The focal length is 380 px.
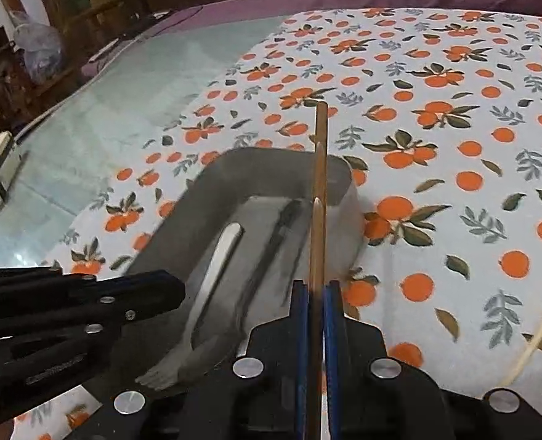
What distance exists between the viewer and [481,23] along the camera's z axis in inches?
17.10

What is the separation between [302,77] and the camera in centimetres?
46.2

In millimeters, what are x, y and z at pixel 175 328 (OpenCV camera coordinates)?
(-70, 78, 261)

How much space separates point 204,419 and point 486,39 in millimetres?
522

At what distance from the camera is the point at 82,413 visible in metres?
0.239

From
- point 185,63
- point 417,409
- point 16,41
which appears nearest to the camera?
point 417,409

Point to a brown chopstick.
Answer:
(318, 179)

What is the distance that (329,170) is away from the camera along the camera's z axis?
25.7 cm

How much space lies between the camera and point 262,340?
0.305 feet

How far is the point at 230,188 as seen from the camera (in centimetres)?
31.4

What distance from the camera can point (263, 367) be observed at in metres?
0.081

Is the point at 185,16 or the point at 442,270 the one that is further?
the point at 185,16

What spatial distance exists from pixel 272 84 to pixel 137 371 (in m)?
0.377

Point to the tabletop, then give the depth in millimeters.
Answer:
(502, 106), 307 millimeters

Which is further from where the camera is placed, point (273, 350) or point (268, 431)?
point (273, 350)

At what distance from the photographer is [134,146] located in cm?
49.4

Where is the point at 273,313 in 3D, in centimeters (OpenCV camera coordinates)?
(0.1, 6.2, 24.7)

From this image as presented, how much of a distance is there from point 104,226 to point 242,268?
191 millimetres

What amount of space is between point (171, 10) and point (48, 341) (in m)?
1.953
